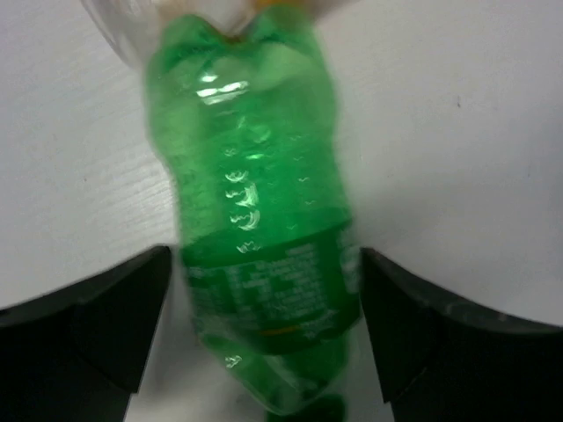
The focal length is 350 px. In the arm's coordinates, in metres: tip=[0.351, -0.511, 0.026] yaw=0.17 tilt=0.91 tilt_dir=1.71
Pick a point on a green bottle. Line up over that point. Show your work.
Green bottle: pixel (241, 107)
Where the gripper would land: (262, 253)
Offset right in the image: about -0.007 m
Offset up in the image: about 0.050 m
Image right, in the arm's axes = (cos(yaw), sin(yaw)) = (cos(0.17), sin(0.17)) = (0.986, 0.169)
Image up, in the arm's axes = (-sin(yaw), cos(yaw)) = (-0.169, 0.986)
Move = offset right * image right + offset up * image up = -0.007 * (0.986, 0.169) + 0.050 * (-0.169, 0.986) = (-0.015, 0.048) m
Goal = tip + move = (0.351, -0.511) + (-0.015, 0.048) = (0.336, -0.463) m
Length of the move = sqrt((-0.015)^2 + 0.048^2) = 0.050 m
Lined up to begin with (within 0.02 m)? 0.050 >= 0.02, so no
